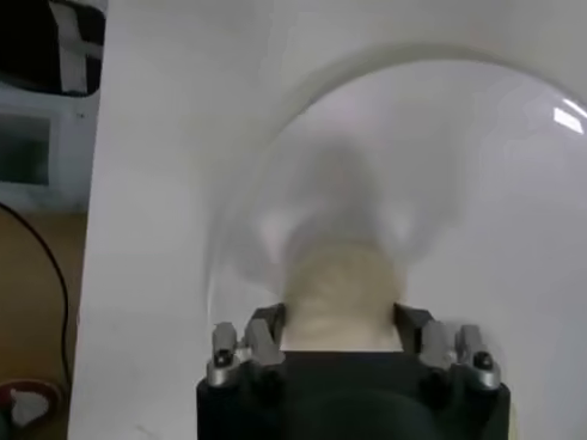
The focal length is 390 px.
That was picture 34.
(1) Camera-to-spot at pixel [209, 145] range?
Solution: 10.2 inches
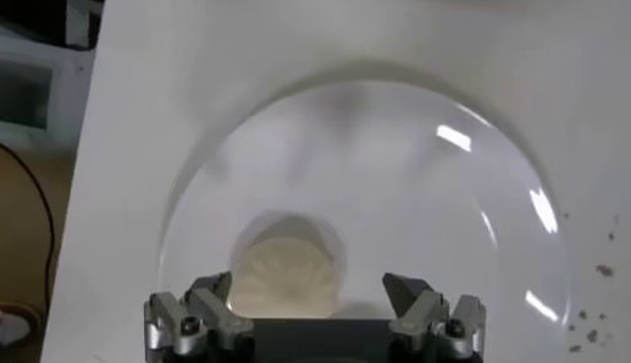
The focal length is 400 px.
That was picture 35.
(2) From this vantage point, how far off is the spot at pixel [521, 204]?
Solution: 12.9 inches
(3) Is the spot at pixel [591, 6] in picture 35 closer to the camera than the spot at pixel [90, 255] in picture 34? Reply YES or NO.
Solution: NO
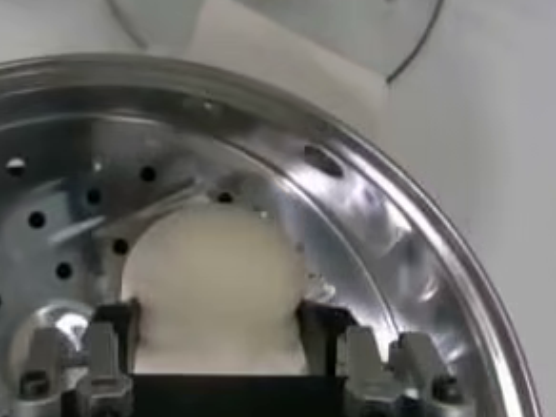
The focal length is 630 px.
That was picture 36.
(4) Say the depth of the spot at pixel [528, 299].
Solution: 20.1 inches
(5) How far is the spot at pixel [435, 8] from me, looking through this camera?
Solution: 19.2 inches
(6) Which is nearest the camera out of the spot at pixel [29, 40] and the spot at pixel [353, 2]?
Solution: The spot at pixel [29, 40]
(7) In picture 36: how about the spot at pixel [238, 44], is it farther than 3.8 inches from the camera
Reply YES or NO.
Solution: YES
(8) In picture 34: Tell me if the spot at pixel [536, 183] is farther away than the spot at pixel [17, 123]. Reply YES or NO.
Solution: NO
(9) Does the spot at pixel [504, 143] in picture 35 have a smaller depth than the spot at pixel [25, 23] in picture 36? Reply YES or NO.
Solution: YES
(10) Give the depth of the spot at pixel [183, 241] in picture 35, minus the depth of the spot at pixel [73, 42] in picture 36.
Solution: -3.9 inches
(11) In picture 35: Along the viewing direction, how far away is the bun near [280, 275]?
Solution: 10.8 inches
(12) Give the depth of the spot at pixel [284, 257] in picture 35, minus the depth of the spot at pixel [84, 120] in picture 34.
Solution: -18.2 inches
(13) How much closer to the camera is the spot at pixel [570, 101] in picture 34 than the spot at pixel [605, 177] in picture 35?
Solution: 3.2 inches
